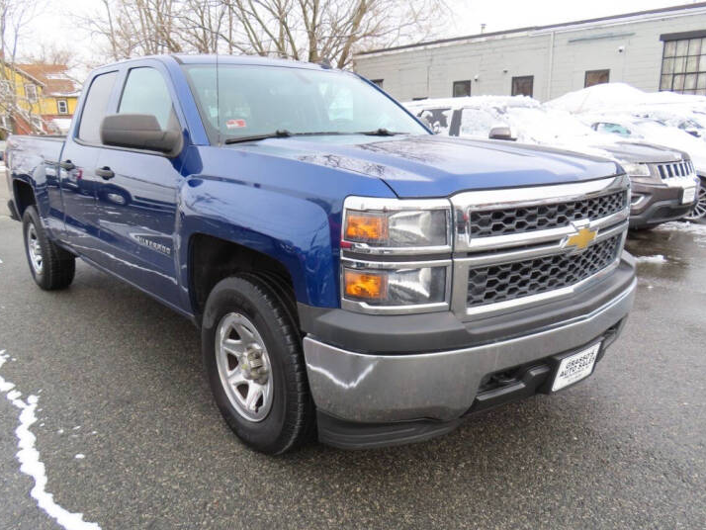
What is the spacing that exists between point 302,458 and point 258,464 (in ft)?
0.64

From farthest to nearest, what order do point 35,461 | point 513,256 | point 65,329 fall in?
point 65,329 → point 35,461 → point 513,256

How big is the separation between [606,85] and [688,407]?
14.3 m

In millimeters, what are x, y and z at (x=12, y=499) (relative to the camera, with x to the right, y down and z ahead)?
(-1370, 944, 2224)

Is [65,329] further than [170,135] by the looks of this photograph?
Yes

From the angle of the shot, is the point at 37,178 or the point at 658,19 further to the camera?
the point at 658,19

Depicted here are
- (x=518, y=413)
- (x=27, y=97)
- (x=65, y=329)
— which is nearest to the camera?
(x=518, y=413)

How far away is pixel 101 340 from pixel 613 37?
2015 centimetres

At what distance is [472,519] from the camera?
2.15 metres

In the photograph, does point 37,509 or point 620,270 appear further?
point 620,270

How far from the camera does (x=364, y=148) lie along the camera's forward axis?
250 centimetres

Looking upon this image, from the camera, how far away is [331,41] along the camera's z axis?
73.1ft

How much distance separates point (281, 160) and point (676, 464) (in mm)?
2156

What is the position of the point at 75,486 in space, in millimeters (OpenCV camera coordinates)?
(-1154, 924, 2308)

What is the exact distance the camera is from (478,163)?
2.18 meters

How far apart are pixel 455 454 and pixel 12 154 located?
4.81m

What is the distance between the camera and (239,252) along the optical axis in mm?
2578

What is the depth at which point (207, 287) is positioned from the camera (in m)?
2.78

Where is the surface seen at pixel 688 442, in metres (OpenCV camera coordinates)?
(1.57, 0.83, 2.68)

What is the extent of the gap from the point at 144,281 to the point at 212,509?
1530 mm

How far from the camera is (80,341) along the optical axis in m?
3.88

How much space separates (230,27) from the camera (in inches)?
883

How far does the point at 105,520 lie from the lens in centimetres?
211
